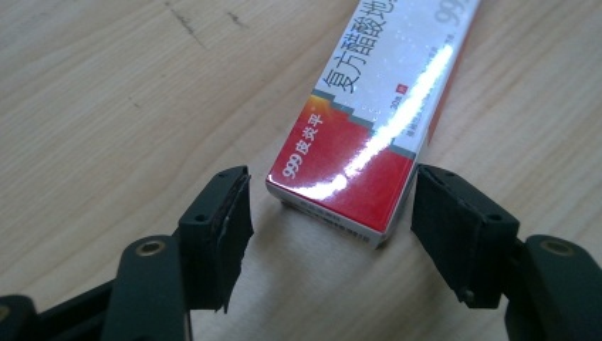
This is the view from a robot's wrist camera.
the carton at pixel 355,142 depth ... 104 millimetres.
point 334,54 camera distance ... 100 millimetres.
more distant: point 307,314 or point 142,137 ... Point 142,137.
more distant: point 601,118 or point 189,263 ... Point 601,118.
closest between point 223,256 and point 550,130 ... Point 223,256.
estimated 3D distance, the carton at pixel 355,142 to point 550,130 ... 73 millimetres.
